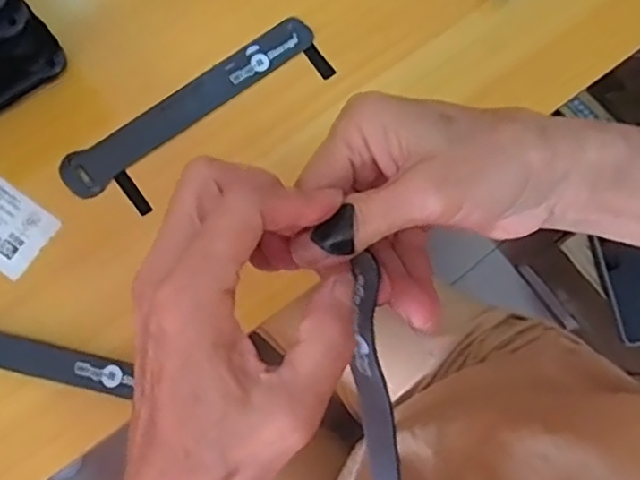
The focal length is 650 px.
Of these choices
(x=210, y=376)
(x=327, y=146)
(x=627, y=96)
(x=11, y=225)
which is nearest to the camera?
(x=210, y=376)

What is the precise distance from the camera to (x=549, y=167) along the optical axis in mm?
237

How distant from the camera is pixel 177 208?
0.224 meters

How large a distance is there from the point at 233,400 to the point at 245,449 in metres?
0.016

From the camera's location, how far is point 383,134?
245mm

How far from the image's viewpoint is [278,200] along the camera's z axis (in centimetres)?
22.2

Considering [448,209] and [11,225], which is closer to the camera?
[448,209]

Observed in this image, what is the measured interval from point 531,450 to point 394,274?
13.1cm

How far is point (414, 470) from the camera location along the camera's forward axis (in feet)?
1.277

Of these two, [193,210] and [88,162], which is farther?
[88,162]

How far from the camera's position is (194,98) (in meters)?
0.460

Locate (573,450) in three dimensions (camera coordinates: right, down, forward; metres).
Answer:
(0.114, 0.094, 0.300)

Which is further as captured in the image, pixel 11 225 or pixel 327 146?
pixel 11 225

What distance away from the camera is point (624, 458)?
0.274m

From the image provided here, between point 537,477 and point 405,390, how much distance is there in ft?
0.647

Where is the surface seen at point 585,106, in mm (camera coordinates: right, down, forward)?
(377, -191, 931)

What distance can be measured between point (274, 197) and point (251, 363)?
56 mm

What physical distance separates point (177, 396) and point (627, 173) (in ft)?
0.619

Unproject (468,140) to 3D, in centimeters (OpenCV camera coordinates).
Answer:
(5.3, -3.6, 23.5)

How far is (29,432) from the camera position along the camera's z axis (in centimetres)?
43.3

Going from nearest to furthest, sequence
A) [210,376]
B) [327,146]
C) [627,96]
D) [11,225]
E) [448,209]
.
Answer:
[210,376] → [448,209] → [327,146] → [11,225] → [627,96]

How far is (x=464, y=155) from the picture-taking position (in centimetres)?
23.0

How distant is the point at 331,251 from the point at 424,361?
28.2 cm
